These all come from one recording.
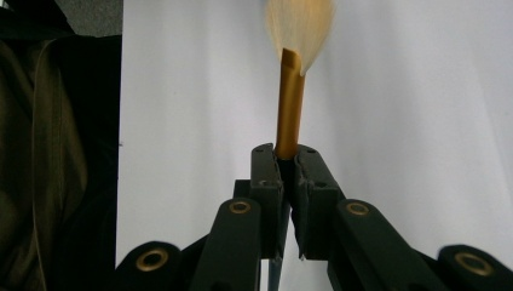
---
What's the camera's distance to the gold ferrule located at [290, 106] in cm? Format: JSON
{"estimate_cm": 9.0}
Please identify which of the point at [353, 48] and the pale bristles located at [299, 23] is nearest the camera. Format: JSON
{"estimate": "pale bristles located at [299, 23]"}
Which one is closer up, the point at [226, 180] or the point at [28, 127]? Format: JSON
{"estimate": "point at [226, 180]"}
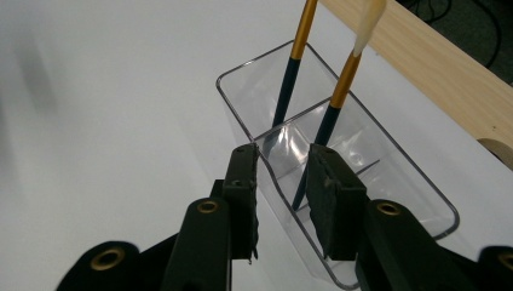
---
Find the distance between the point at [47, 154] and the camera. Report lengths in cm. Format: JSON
{"estimate_cm": 25.9}
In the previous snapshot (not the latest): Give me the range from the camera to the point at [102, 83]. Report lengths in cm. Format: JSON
{"estimate_cm": 33.2}
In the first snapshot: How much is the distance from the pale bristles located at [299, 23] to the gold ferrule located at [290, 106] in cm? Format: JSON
{"estimate_cm": 2.6}
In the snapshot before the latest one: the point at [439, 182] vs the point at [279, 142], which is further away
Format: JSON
{"estimate": "point at [439, 182]"}
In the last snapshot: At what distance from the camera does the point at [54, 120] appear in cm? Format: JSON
{"estimate_cm": 27.6}
